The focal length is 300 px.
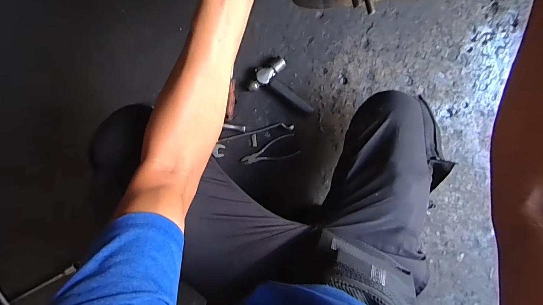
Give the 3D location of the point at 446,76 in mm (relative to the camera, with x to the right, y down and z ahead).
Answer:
(447, -194, 776)

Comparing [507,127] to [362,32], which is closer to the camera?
[507,127]

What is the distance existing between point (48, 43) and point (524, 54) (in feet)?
3.407

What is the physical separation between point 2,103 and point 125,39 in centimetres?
38.2

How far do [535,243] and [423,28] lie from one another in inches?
26.56

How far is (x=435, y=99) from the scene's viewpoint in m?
0.785

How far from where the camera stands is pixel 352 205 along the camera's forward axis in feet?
1.728

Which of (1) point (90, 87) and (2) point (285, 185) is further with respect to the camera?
(1) point (90, 87)

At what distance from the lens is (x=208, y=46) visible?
361mm

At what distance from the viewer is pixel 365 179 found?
55.0cm

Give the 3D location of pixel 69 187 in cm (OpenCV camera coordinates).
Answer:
(-62.4, 10.7, 94.1)

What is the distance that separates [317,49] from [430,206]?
51.6 centimetres

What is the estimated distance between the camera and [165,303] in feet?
0.847

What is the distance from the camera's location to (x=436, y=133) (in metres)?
0.592

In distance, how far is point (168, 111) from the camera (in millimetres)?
359

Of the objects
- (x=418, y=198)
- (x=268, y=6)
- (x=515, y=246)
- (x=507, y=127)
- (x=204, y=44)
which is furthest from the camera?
(x=268, y=6)

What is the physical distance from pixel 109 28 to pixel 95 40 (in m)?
0.058

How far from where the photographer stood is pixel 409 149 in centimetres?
55.4

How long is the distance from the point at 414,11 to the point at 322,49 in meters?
0.241

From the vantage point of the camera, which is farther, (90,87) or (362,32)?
(90,87)

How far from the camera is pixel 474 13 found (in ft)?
2.492

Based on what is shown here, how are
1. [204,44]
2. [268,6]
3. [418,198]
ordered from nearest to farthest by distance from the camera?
[204,44] < [418,198] < [268,6]

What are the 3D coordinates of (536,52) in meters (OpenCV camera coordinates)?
(0.228, -0.087, 0.262)
